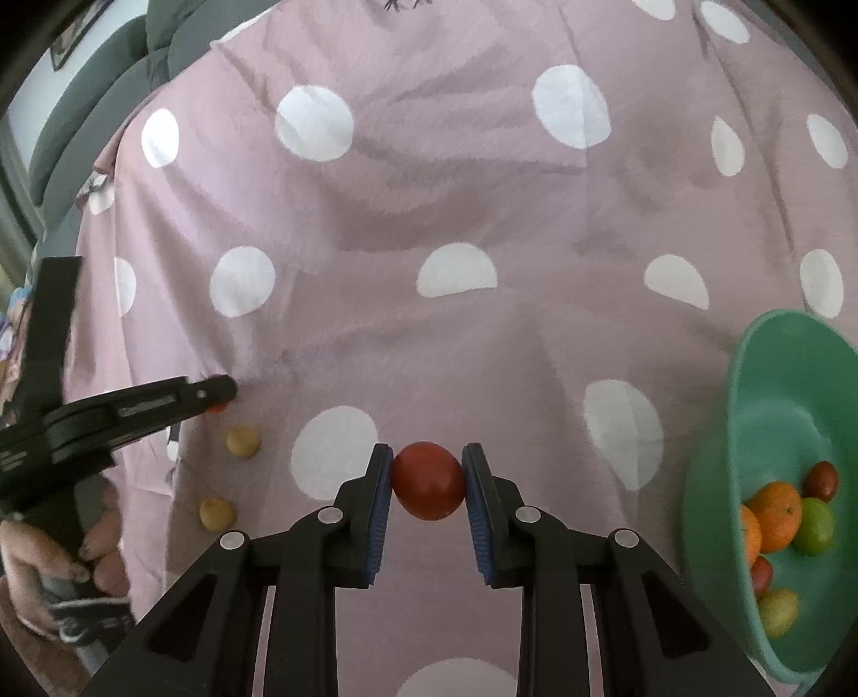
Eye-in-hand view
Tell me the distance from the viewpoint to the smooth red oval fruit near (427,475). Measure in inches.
The smooth red oval fruit near (427,475) sits about 4.2 in away.
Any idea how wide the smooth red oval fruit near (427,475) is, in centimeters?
Looks like 2.8 cm.
